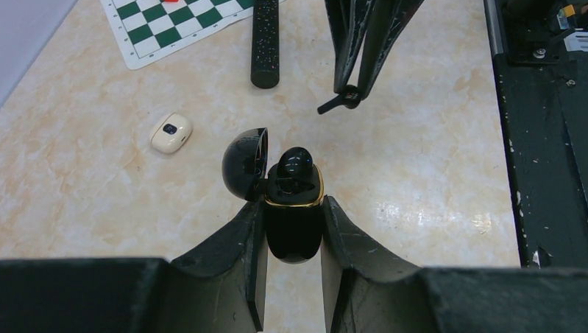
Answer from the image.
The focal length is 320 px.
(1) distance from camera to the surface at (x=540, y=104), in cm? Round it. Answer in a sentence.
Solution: Along the camera's viewing axis, the surface at (x=540, y=104) is 38 cm out.
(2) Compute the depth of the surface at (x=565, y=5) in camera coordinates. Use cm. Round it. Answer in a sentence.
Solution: Seen from the camera, the surface at (x=565, y=5) lies at a depth of 46 cm.
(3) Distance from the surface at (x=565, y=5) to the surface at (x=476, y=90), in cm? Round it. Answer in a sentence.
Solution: The distance of the surface at (x=476, y=90) from the surface at (x=565, y=5) is about 22 cm.
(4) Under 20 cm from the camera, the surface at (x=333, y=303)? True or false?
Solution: True
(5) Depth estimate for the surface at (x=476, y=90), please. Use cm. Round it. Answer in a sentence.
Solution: From the lens, the surface at (x=476, y=90) is about 41 cm away.
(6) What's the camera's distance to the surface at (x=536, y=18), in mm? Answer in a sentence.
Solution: From the lens, the surface at (x=536, y=18) is about 424 mm away.
